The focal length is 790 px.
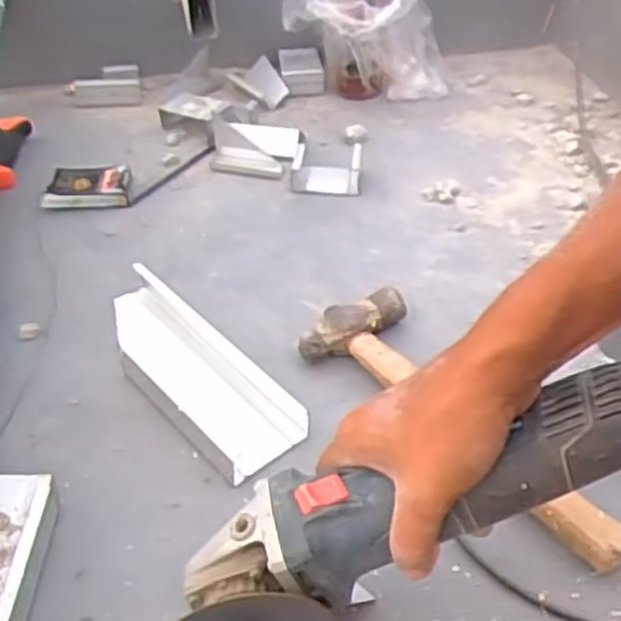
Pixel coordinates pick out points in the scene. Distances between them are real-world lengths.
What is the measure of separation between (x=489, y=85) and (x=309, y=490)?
86.3cm

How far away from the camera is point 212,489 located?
590 millimetres

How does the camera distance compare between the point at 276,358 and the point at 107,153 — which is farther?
the point at 107,153

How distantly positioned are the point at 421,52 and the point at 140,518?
2.705 feet

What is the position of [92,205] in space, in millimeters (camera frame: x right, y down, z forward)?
(-239, -114, 863)

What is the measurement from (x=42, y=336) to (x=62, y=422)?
0.361ft

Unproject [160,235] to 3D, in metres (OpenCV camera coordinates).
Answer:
(-0.157, -0.079, 0.830)

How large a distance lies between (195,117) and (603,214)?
0.71 meters

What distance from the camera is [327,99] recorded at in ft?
3.56

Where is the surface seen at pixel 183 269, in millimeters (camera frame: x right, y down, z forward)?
(-126, -41, 786)

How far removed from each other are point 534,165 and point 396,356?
427 mm

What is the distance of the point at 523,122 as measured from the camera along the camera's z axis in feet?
3.47

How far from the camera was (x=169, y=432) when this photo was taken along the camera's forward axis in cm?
63.1

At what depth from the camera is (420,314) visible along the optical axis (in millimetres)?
750

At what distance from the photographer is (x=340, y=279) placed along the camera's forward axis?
0.79 meters

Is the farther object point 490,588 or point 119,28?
point 119,28

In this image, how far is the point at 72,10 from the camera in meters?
1.05

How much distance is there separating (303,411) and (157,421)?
12.0 cm

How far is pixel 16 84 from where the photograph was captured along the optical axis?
1.07 meters

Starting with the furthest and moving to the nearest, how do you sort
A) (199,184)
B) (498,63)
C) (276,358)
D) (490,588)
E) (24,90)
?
(498,63) → (24,90) → (199,184) → (276,358) → (490,588)

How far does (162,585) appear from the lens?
52.2cm

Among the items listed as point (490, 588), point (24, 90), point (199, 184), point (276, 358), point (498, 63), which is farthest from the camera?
point (498, 63)

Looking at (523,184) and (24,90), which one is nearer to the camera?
(523,184)
